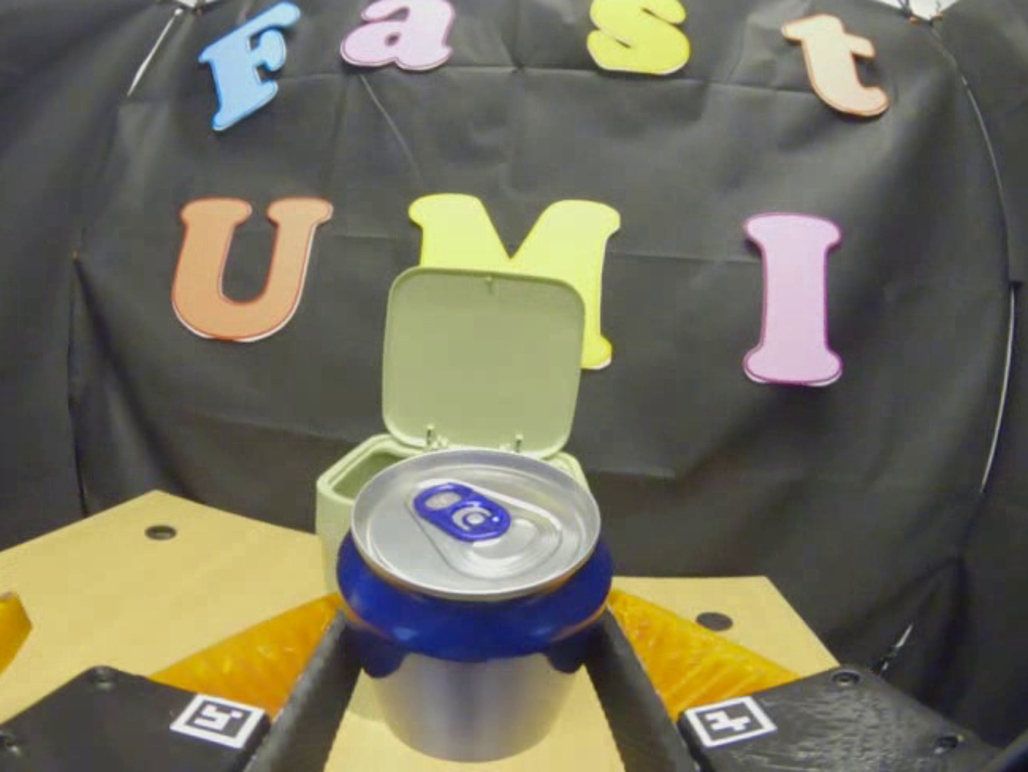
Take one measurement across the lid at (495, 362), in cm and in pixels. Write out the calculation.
True size ≈ 19.1 cm
Edge pixels: (384, 353), (578, 369)
Size in pixels = √((578 − 384)² + (369 − 353)²) = 195 px
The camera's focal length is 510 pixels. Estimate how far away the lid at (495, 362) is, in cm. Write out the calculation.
Distance from the camera = focal length × true size / size in pixels = 510 × 19.1 / 195 = 50.0 cm
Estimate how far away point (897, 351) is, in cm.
60.9
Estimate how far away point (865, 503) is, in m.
0.640
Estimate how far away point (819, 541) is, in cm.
67.2
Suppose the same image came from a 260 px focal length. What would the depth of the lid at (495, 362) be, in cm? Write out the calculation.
Distance from the camera = focal length × true size / size in pixels = 260 × 19.1 / 195 = 25.5 cm
